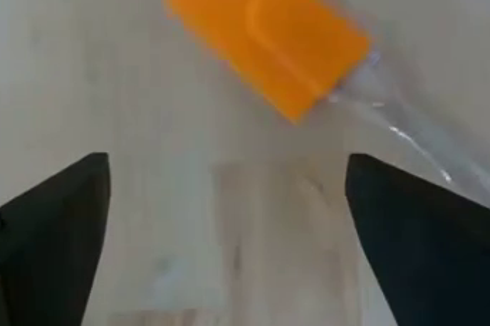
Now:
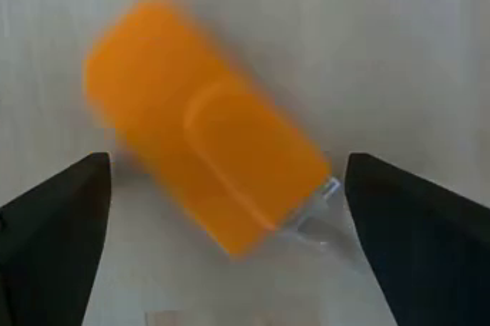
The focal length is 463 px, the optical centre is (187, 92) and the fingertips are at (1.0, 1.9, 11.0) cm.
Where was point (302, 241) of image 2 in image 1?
[350, 105]
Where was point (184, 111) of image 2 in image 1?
[245, 7]
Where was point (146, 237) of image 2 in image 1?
[213, 107]
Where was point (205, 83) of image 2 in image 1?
out of view
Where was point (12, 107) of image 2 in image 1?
[105, 10]
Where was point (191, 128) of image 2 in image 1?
[251, 20]
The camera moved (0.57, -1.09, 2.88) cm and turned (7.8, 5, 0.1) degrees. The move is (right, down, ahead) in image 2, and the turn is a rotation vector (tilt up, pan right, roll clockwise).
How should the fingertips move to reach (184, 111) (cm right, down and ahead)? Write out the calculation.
Same point in image 1: (245, 7)
Lens distortion: small
With the camera's turn undone = (245, 7) rotated by (-7.8, -5, -0.1) degrees = (204, 71)
Parallax in y = 71 - 111 = -40 px
Pixels from centre = 71 - 92 = -21 px
Depth = (focal length * move down - pixels from centre * move ahead) / parallax = (463 * (-1.09) - (-21) * 2.88) / (-40) = (-504.67 - (-60.48)) / (-40) = -444.19 / (-40) = 11.1 cm
Right of the camera = (x - centre x) * depth / focal length = (184 - 187) * 11.1 / 463 = -0.1 cm
Down from the camera = (y - centre y) * depth / focal length = (111 - 92) * 11.1 / 463 = 0.5 cm
From the fingertips = (right, down, depth) - fingertips = (-0.1, 0.5, 11.1) - (1.0, 1.9, 11.0) = (-1.1, -1.4, 0.1) cm
Between the fingers? maybe
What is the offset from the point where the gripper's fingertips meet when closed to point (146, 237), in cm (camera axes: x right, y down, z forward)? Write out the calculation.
Same point in image 1: (213, 107)
Lens distortion: small
With the camera's turn undone = (213, 107) rotated by (-7.8, -5, -0.1) degrees = (173, 171)
Parallax in y = 171 - 237 = -66 px
Pixels from centre = 171 - 92 = 79 px
Depth = (focal length * move down - pixels from centre * move ahead) / parallax = (463 * (-1.09) - 79 * 2.88) / (-66) = (-504.67 - 227.52) / (-66) = -732.19 / (-66) = 11.1 cm
Right of the camera = (x - centre x) * depth / focal length = (146 - 187) * 11.1 / 463 = -1.0 cm
Down from the camera = (y - centre y) * depth / focal length = (237 - 92) * 11.1 / 463 = 3.5 cm
From the fingertips = (right, down, depth) - fingertips = (-1.0, 3.5, 11.1) - (1.0, 1.9, 11.0) = (-2.0, 1.6, 0.1) cm
Between the fingers? maybe
